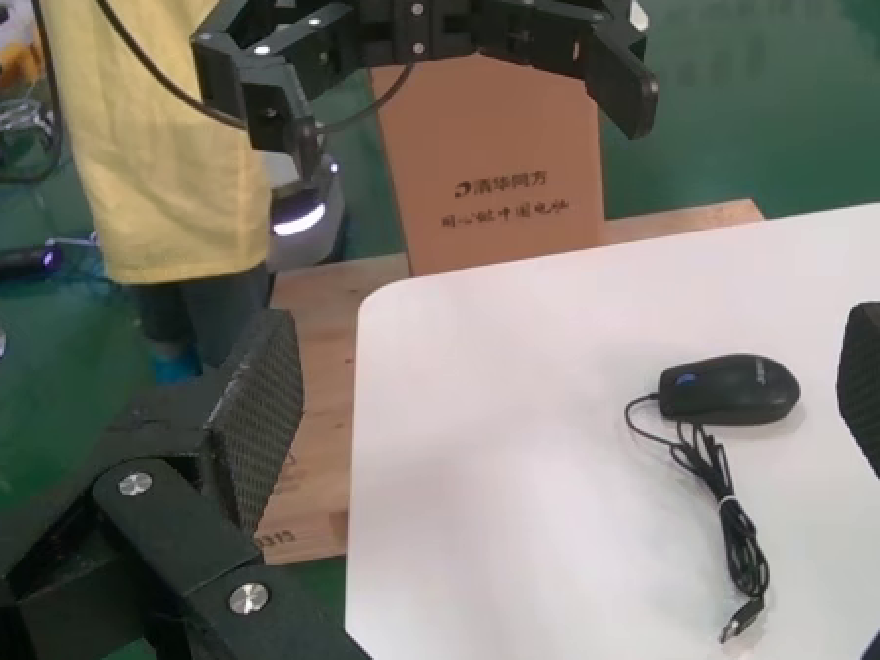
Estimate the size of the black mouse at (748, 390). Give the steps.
Real size ≈ 8.9 cm
Edge pixels: (658, 390), (800, 390)
Size in pixels = 800 - 658 = 142 px
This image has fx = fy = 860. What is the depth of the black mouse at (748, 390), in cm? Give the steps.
Distance = focal length * real size / size in pixels = 860 * 8.9 / 142 = 53.9 cm
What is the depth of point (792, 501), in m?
0.497
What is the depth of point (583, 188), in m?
1.251
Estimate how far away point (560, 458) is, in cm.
54.2
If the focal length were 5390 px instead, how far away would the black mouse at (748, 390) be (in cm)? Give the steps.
Distance = focal length * real size / size in pixels = 5390 * 8.9 / 142 = 337.8 cm
